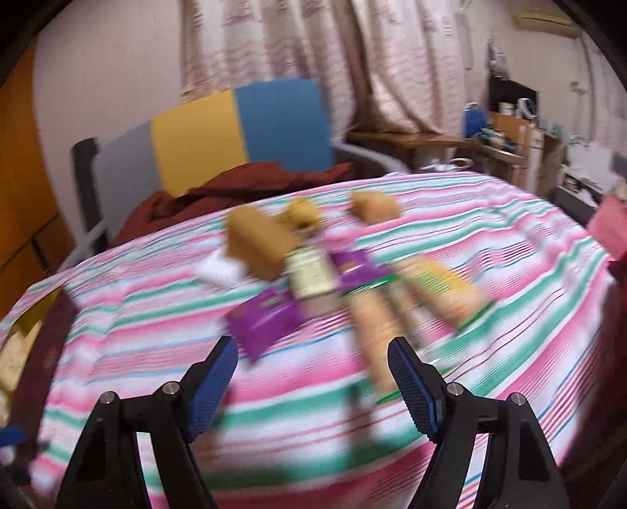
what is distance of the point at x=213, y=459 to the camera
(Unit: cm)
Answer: From the lens, the point at x=213, y=459 is about 11.6 cm away.
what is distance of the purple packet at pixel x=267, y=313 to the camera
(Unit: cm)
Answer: From the lens, the purple packet at pixel x=267, y=313 is about 18.5 cm away.
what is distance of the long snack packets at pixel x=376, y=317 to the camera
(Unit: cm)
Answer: From the lens, the long snack packets at pixel x=376, y=317 is about 17.9 cm away.
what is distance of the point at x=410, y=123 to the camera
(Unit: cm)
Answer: From the lens, the point at x=410, y=123 is about 100.2 cm away.
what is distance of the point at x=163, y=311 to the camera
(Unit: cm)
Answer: From the lens, the point at x=163, y=311 is about 24.1 cm away.
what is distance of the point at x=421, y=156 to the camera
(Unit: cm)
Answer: From the lens, the point at x=421, y=156 is about 97.2 cm away.
